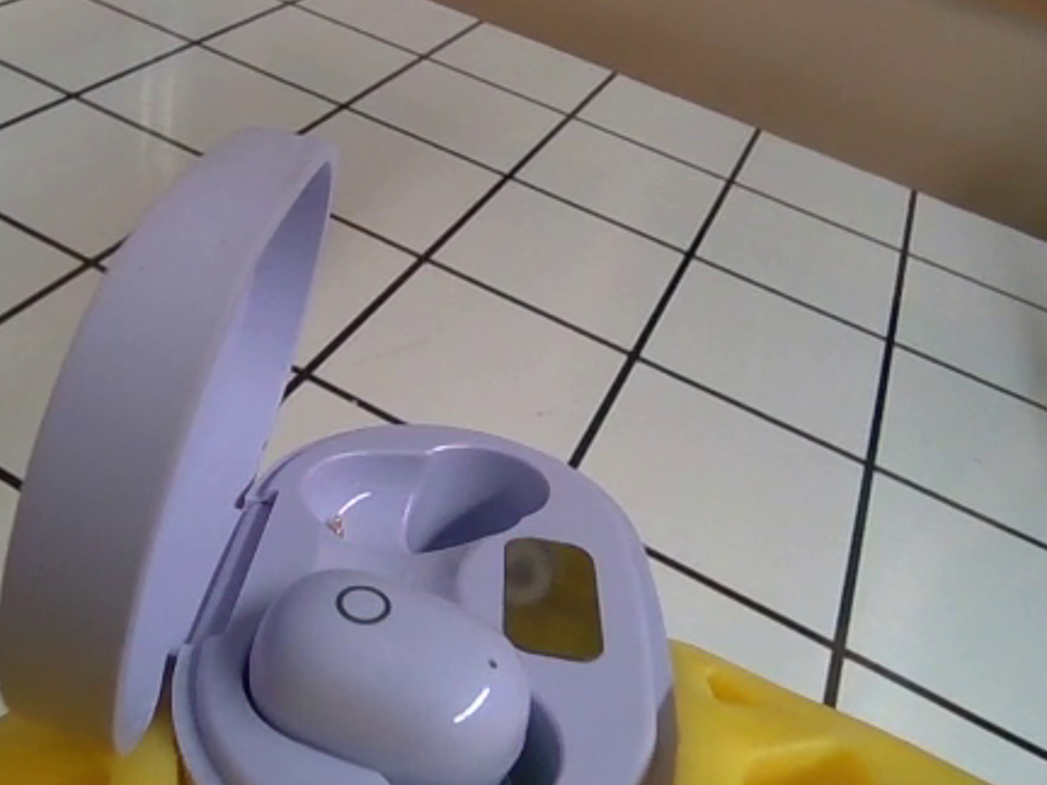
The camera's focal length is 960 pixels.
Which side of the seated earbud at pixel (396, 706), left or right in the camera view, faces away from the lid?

right

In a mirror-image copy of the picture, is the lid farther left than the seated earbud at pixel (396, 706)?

no

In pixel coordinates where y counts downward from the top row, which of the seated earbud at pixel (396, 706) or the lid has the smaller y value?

the lid

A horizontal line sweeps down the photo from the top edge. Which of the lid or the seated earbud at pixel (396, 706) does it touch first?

the lid

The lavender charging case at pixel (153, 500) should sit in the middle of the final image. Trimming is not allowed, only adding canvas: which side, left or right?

left

